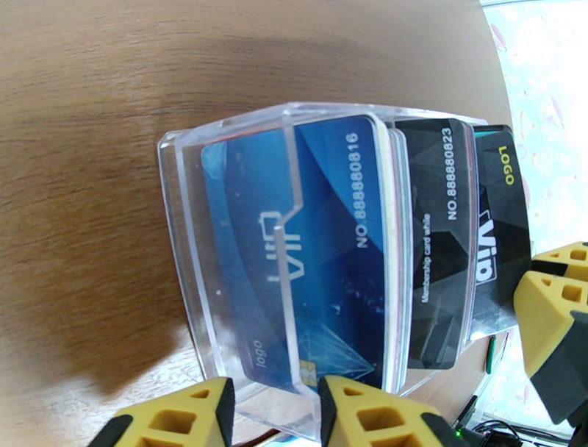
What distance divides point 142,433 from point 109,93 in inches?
3.73

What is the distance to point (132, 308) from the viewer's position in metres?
0.090

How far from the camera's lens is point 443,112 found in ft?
0.658

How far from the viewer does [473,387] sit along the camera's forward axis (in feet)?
1.262

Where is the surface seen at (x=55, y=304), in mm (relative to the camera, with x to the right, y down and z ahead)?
(-70, 23, 74)

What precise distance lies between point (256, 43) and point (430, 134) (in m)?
0.075

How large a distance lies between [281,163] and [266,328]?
5.0 centimetres

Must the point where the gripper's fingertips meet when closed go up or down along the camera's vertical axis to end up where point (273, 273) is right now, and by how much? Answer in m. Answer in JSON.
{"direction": "up", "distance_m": 0.037}

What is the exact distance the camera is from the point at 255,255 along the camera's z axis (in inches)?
3.46

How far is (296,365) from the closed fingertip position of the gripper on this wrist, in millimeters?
7

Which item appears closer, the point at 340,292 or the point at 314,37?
the point at 340,292

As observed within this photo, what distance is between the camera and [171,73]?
0.089 m

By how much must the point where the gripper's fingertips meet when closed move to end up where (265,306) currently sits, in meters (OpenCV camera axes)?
(-0.007, -0.026, 0.001)

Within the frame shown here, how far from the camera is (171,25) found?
0.278ft

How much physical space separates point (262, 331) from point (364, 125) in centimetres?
6.7

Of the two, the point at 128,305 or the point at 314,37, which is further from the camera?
the point at 314,37

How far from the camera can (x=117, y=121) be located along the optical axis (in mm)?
81

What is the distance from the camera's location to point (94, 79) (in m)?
0.074

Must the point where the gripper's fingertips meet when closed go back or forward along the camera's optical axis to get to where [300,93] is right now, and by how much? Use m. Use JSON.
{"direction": "forward", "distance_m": 0.030}

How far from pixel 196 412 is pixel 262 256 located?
0.046 metres

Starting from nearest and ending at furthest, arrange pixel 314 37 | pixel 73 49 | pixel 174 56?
1. pixel 73 49
2. pixel 174 56
3. pixel 314 37

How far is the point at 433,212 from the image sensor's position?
0.269 feet

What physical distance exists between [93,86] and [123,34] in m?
0.021

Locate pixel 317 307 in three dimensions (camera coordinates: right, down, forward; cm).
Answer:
(1.0, 2.0, 8.1)

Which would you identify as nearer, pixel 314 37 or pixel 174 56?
pixel 174 56

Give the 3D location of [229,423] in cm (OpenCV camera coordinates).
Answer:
(-1.6, 5.9, 8.0)

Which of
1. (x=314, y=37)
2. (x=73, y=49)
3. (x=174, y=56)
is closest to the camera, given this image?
(x=73, y=49)
